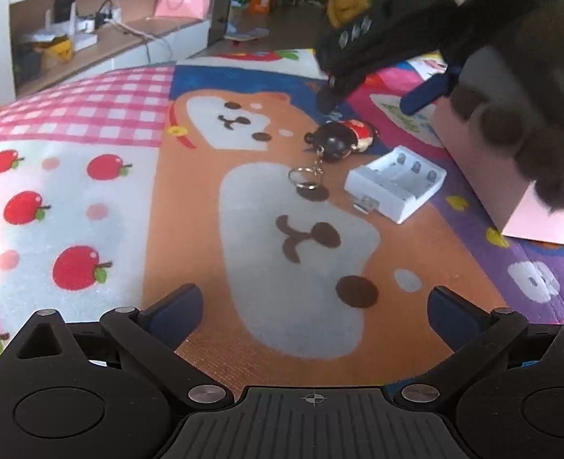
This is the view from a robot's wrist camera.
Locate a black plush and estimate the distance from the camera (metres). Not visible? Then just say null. null
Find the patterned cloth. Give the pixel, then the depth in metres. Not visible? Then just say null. 85,191, 0.205 m
